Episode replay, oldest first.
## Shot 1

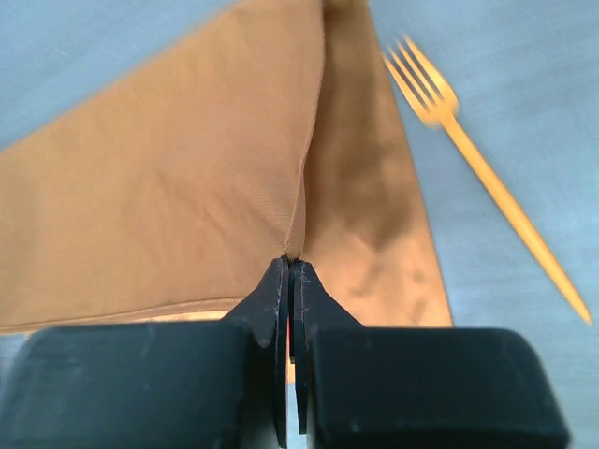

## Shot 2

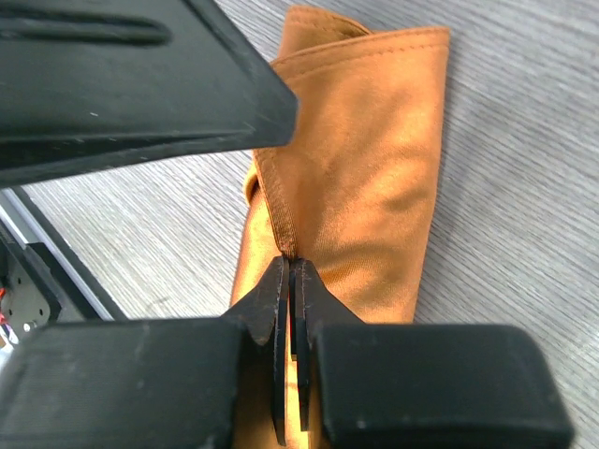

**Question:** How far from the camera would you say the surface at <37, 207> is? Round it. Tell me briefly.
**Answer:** 31 centimeters from the camera.

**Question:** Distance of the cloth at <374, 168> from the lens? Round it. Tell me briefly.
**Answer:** The cloth at <374, 168> sits about 14 centimeters away.

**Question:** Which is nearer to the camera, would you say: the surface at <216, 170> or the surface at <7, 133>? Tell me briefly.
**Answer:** That's the surface at <7, 133>.

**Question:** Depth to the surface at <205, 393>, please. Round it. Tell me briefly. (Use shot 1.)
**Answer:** About 3 centimeters.

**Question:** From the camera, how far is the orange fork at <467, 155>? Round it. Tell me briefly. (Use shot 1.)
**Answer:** It's roughly 20 centimeters from the lens.

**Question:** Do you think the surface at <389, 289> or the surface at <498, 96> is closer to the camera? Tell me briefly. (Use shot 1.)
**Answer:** The surface at <498, 96> is the nearer one.

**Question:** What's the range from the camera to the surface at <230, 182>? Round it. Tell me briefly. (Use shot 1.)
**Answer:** I'd estimate 25 centimeters.

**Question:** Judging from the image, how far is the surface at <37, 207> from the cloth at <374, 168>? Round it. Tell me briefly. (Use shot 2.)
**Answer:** roughly 31 centimeters

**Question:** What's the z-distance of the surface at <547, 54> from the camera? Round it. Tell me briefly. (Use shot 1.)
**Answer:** It's 19 centimeters away.

